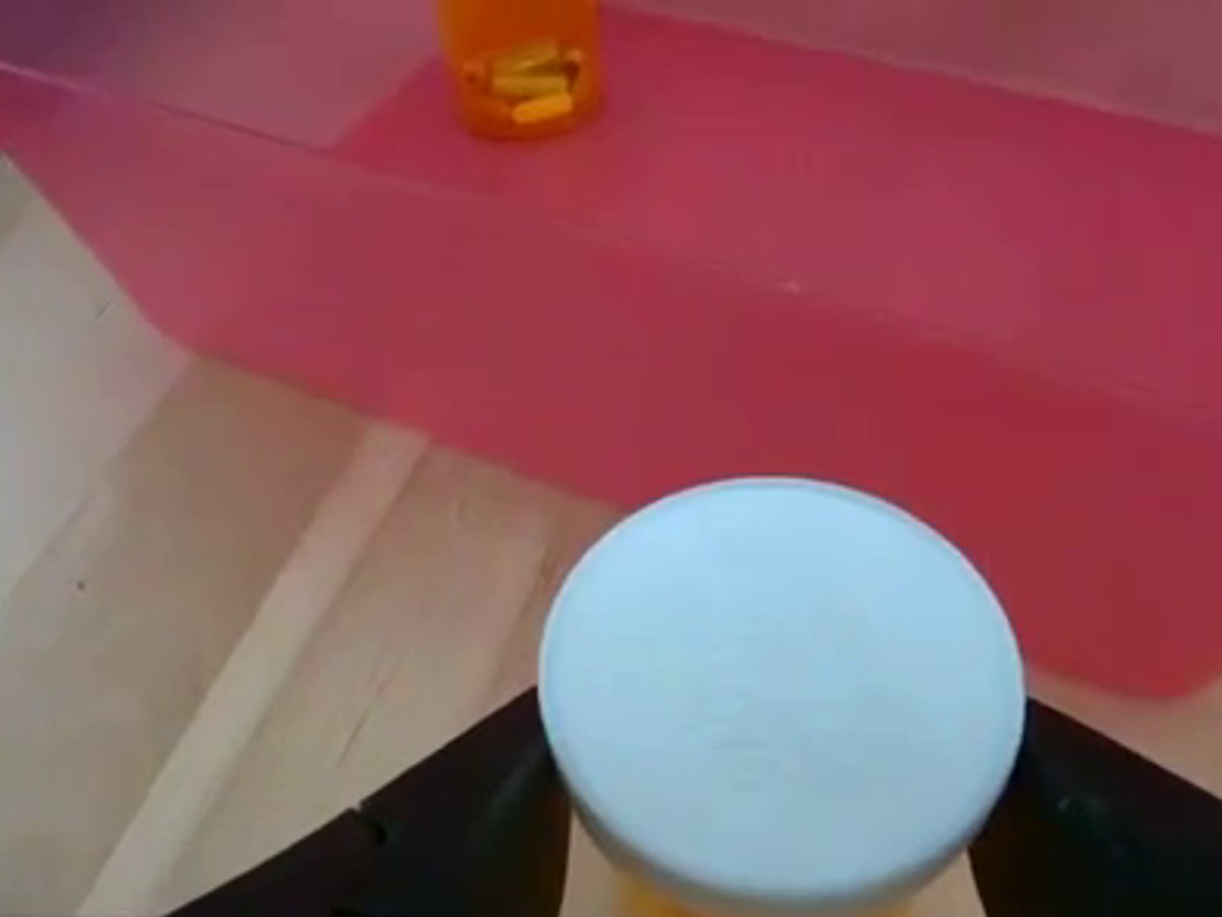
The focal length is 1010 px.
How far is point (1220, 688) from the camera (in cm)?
17.0
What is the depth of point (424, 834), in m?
0.072
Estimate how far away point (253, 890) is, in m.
0.064
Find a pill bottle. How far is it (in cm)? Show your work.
Pixel: (782, 700)
Edge pixels: (584, 822), (1015, 654)
Size in the image = √((1015 - 584)² + (822 - 654)²) = 463 px
Real size ≈ 4.5 cm
Distance = focal length · real size / size in the image = 1010 · 4.5 / 463 = 9.8 cm
